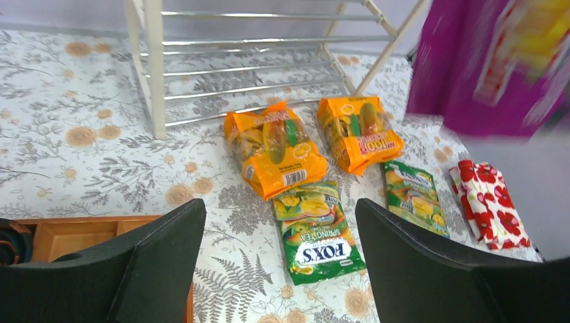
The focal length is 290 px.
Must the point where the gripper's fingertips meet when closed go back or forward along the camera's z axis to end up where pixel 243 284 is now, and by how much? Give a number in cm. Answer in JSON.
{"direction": "forward", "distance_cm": 26.6}

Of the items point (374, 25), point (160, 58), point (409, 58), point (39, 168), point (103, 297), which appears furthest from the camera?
point (409, 58)

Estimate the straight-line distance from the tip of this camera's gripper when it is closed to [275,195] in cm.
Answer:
29.9

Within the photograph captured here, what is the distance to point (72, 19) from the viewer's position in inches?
21.61

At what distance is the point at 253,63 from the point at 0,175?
48.8 centimetres

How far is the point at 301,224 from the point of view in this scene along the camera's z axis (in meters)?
0.465

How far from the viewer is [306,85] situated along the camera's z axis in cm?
68.6

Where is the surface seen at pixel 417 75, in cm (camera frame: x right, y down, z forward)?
(8.7, -5.9, 19.0)

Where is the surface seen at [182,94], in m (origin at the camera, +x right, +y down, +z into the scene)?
(-0.201, -0.136, 0.558)

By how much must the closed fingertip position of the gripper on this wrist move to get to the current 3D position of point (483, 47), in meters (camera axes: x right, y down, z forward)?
(0.108, -0.081, 0.003)

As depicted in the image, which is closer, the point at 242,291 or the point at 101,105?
the point at 242,291

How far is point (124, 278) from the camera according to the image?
7.2cm

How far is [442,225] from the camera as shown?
56.5 centimetres

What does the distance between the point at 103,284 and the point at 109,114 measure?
507mm

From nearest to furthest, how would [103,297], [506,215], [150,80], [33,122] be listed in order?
[103,297], [150,80], [33,122], [506,215]

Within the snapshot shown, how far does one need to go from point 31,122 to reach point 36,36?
198 mm

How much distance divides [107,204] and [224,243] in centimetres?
17.7

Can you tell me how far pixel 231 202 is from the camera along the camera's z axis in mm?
475

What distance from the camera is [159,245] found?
92mm

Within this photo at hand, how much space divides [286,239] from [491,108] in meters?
0.345

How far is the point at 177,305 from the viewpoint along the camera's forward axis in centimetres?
10.8

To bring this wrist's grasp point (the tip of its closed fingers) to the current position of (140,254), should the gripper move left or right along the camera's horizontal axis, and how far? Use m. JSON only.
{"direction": "left", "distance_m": 0.038}

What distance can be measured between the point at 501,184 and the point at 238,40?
0.702 metres

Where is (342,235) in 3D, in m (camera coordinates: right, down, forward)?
(0.093, 0.118, 0.481)

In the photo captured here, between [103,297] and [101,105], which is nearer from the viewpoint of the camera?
[103,297]

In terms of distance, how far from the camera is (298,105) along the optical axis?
2.110 ft

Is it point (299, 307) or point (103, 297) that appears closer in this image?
point (103, 297)
